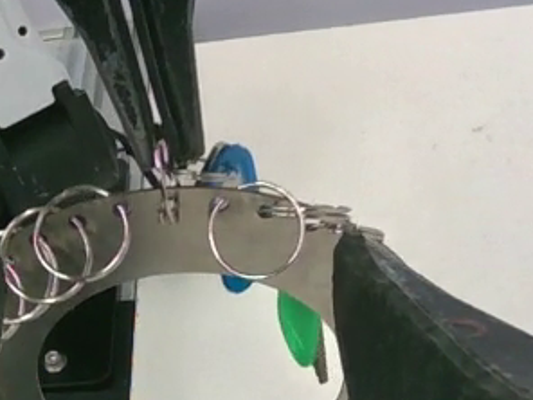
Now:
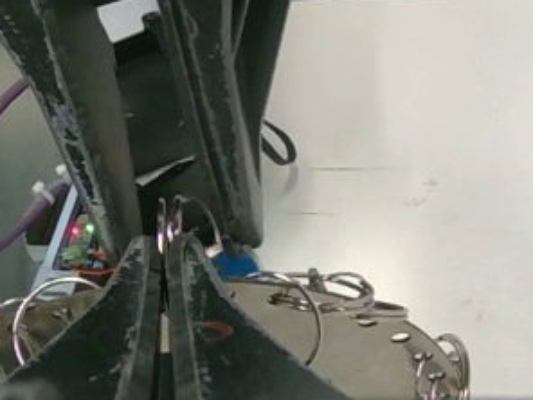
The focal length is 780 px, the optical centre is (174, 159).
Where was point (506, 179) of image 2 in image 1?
[378, 193]
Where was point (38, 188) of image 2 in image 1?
out of view
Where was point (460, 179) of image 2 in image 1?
[337, 198]
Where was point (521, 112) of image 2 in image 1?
[383, 132]
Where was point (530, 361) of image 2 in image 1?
hidden
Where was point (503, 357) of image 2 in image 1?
hidden
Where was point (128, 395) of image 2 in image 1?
on the gripper
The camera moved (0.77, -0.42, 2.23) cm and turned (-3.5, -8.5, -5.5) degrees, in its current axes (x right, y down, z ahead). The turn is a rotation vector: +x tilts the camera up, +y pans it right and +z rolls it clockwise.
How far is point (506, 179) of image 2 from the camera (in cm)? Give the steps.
In image 1: (378, 193)
Lens distortion: small
Without the rotation = (378, 193) rotated by (3.5, 8.5, 5.5) degrees = (505, 172)
Shift in y = 172 - 179 = -7 px, too small to triangulate
Depth by eye ≈ 49.8 cm
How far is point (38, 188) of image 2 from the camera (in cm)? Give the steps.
In image 1: out of view, so can't triangulate
Depth by eye ≈ 57.4 cm
